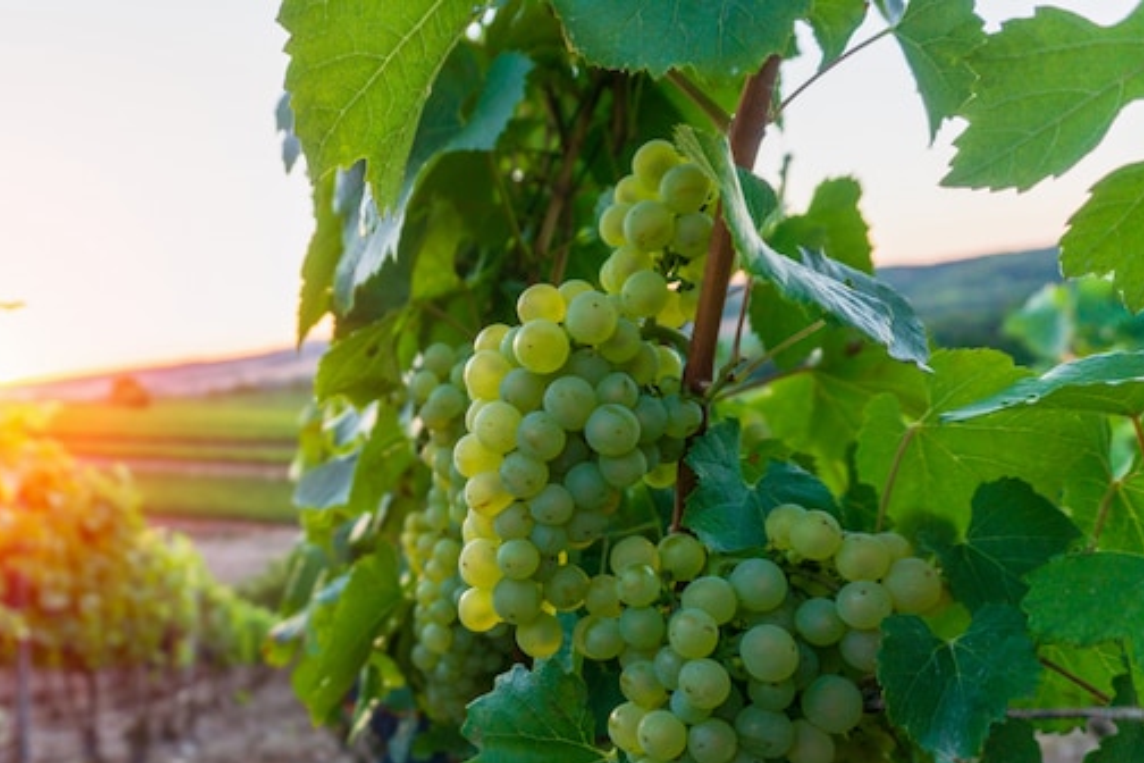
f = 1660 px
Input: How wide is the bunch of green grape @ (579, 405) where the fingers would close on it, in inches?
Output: roughly 2.5 inches
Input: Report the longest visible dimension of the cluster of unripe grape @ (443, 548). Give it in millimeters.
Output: I'd guess 135 millimeters.
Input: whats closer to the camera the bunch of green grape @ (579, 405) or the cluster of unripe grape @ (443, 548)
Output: That would be the bunch of green grape.
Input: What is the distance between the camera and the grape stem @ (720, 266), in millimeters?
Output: Approximately 461 millimeters.
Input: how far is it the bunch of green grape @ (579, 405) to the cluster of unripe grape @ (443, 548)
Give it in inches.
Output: Close to 5.6 inches.
